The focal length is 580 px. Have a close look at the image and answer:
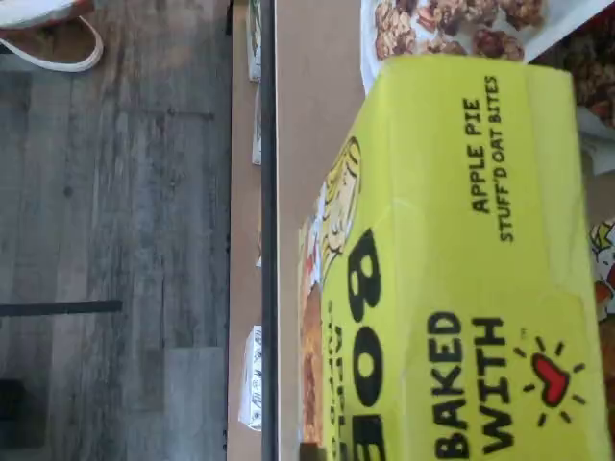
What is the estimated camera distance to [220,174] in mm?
1057

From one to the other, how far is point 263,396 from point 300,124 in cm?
14.1

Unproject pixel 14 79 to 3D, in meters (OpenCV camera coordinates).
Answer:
(-0.534, -0.287, 1.036)

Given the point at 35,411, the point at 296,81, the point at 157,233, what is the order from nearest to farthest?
the point at 296,81 < the point at 35,411 < the point at 157,233

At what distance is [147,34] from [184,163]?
27.1cm

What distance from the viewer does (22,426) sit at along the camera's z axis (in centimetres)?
88.8

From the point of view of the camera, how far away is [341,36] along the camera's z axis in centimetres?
31.6

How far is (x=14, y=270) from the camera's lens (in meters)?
0.948

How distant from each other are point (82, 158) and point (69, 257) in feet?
0.583

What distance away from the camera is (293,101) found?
301mm

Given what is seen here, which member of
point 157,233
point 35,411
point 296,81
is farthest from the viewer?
point 157,233

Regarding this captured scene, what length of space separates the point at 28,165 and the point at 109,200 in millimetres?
146

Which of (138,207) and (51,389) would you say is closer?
(51,389)

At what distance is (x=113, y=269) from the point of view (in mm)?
976

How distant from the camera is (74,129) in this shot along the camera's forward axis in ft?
3.376

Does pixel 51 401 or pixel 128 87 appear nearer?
pixel 51 401

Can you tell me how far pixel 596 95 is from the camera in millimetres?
285

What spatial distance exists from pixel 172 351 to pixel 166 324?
1.85 inches

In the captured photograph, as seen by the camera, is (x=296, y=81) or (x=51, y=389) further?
(x=51, y=389)

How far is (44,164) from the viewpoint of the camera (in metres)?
1.003

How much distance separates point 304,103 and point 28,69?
931 millimetres

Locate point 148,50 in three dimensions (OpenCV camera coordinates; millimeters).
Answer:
(-315, -358, 1097)

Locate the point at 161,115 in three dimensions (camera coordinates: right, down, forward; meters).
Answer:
(-0.282, -0.230, 1.066)
